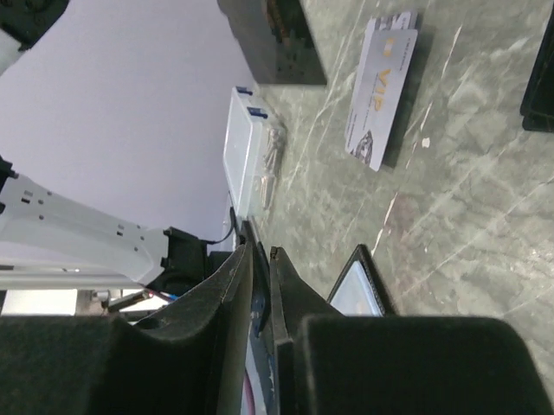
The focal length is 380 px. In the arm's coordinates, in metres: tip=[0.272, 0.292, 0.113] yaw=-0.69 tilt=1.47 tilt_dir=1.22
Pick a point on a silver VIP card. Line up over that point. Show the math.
Silver VIP card: at (376, 94)
Where the gripper would land: (472, 266)
Gap right in the image ≈ -0.039 m
Gap up in the image ≈ 0.122 m
Image right, in the arm's axes = (cos(yaw), sin(yaw)) = (cos(-0.69), sin(-0.69)) = (0.771, -0.637)
Image up, in the arm's axes = (-sin(yaw), cos(yaw)) = (0.637, 0.771)
Move = gap right * image right + gap up * image up = -0.039 * (0.771, -0.637) + 0.122 * (0.637, 0.771) = (0.048, 0.119) m
Target = tip + move = (0.272, 0.292) + (0.048, 0.119) = (0.320, 0.411) m
Length of the move = sqrt(0.048^2 + 0.119^2) = 0.128 m
Lined up before moving (within 0.02 m)? 0.128 >= 0.02, so no
